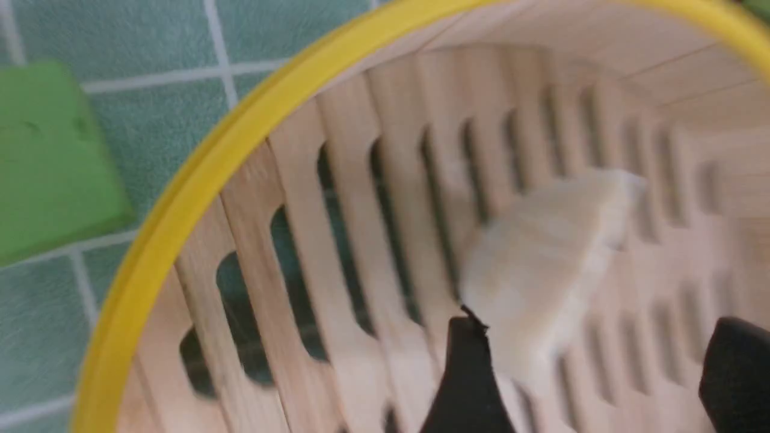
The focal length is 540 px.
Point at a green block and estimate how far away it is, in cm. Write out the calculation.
Location: (65, 205)
Endpoints: (12, 68), (67, 242)
Size in the image = √((67 − 12)² + (242 − 68)²) = 182 px
True size ≈ 3.9 cm
Distance = focal length × true size / size in the image = 540 × 3.9 / 182 = 11.6 cm
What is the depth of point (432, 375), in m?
0.157
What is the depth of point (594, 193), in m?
0.143
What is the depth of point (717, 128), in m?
0.179
